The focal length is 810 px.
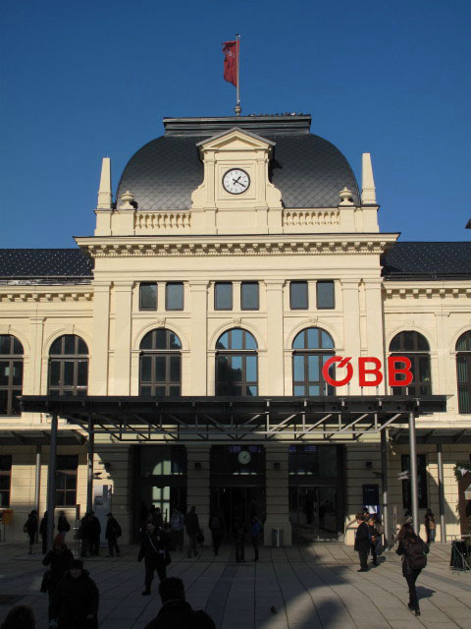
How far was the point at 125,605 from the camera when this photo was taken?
1788cm

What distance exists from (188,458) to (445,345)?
12786mm

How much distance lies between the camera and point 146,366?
117 feet

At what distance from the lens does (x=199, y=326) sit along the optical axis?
116ft

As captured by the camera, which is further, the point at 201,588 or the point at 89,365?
the point at 89,365

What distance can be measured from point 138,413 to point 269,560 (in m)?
6.83

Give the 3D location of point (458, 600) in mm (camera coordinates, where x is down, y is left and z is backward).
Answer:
(6374, -4975, -17953)

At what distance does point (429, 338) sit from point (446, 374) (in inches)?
72.2

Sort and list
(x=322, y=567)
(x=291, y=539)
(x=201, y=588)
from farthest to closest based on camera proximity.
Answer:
1. (x=291, y=539)
2. (x=322, y=567)
3. (x=201, y=588)

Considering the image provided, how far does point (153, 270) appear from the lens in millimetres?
36094

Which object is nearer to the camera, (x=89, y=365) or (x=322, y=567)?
(x=322, y=567)

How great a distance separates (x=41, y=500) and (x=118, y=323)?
28.1 ft

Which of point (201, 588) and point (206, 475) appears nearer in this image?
point (201, 588)

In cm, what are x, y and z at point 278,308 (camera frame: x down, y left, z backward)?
(-28, -188, -3556)

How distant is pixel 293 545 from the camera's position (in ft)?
109

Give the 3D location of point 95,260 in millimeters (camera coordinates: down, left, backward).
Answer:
(-2408, 6297, -36281)

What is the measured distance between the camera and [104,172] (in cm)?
3759

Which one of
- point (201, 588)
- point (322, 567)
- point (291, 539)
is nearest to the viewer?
point (201, 588)

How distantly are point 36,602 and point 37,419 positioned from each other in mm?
19644

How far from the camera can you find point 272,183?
37531 millimetres

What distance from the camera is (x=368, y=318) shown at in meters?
35.5

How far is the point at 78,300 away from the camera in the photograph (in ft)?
125

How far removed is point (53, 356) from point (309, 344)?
12000 mm
